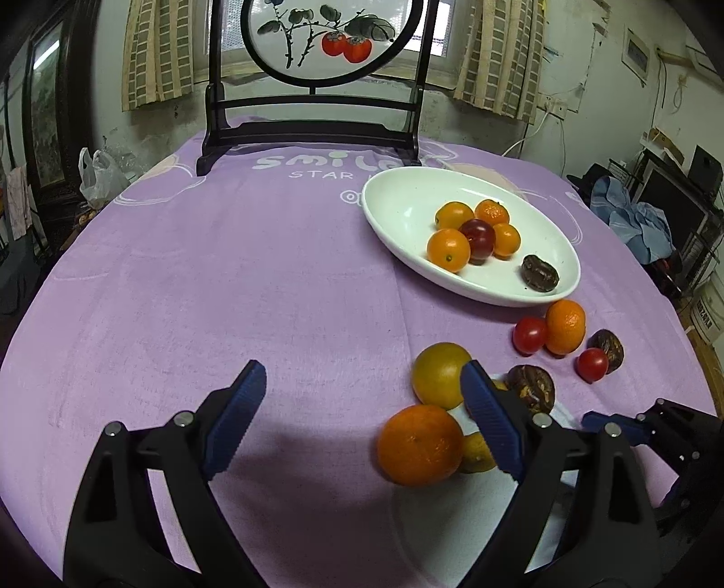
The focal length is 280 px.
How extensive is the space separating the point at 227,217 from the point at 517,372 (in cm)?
29.7

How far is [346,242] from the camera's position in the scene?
25.7 cm

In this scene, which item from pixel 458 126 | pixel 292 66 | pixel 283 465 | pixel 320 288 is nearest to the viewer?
pixel 283 465

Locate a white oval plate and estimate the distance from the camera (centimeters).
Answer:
(392, 198), 31.1 centimeters

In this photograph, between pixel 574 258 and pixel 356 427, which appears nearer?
pixel 356 427

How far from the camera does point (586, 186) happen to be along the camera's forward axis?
85.0 centimetres

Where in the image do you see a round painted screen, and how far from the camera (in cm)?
(312, 131), 40.7 cm

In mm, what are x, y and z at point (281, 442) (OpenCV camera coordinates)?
(-44, 85, 131)

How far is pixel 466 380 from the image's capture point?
4.23 inches

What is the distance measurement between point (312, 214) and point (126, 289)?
0.20 metres

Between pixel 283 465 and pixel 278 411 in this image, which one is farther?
pixel 278 411

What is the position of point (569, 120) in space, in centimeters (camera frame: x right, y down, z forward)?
(96.5, -77.4, 84.5)

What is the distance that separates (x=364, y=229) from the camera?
0.27m

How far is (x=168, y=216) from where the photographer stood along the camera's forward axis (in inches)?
10.06

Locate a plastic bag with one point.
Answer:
(97,176)

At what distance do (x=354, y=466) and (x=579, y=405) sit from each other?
7.04 inches

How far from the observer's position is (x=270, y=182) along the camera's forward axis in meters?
0.33

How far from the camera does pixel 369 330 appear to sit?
0.19m

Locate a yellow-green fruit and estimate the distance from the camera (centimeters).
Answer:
[436,381], 14.0 centimeters

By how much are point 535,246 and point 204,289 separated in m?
0.36

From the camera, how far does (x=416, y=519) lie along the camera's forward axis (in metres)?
0.10
